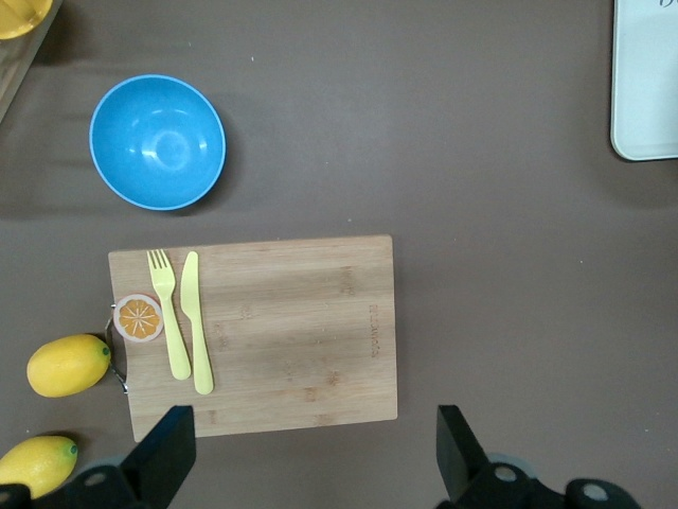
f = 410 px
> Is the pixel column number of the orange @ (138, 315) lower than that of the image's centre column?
yes
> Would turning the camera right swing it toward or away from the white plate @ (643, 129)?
toward
